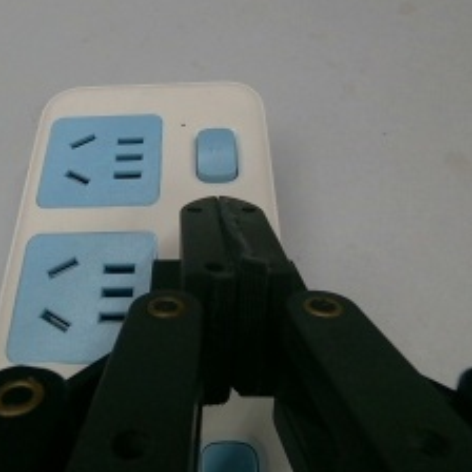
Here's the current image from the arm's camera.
Q1. Looking at the picture, what's the actual width of the blue switch at (218, 148)?
A1. 1.1 cm

Q2. I need the actual distance from the blue switch at (218, 148) to the power strip at (150, 146), not the on-screen one.
A2. 2.0 cm

